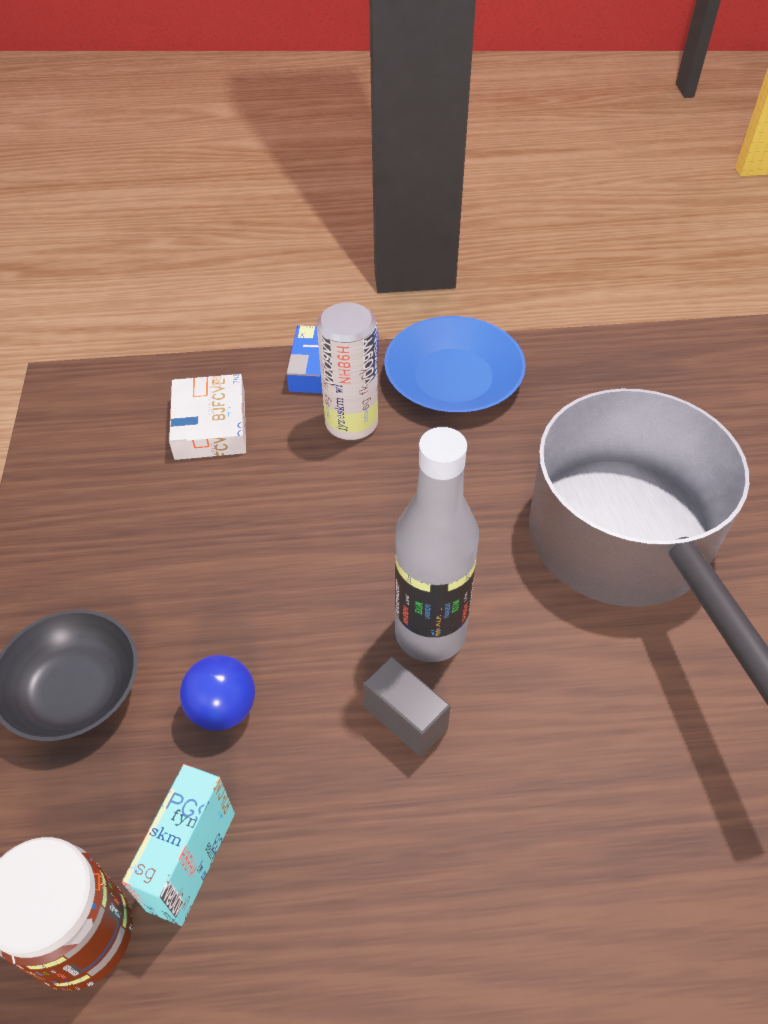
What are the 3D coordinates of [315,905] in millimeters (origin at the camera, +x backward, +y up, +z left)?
(-608, -271, 47)

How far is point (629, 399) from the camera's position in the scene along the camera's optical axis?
788 mm

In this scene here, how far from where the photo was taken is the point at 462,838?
2.085ft

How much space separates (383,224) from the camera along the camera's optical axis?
2.004 m

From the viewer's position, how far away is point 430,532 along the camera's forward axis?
60.0 cm

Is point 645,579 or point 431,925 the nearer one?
point 431,925

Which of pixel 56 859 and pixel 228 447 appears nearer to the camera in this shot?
pixel 56 859

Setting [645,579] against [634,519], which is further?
[634,519]

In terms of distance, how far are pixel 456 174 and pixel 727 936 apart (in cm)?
167.6

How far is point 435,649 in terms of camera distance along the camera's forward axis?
0.707 meters

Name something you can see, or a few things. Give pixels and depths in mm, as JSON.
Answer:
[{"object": "box", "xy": [207, 417], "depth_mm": 858}, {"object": "block", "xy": [406, 706], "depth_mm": 651}]

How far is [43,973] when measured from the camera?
0.528 meters

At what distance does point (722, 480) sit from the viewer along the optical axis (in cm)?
76.8

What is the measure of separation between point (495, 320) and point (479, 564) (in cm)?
141.6

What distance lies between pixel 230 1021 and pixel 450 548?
33.7 cm

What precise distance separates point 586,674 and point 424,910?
0.225m

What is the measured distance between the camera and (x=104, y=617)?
0.717 meters

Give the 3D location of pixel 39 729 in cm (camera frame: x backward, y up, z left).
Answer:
(-67.5, -16.6, 26.3)
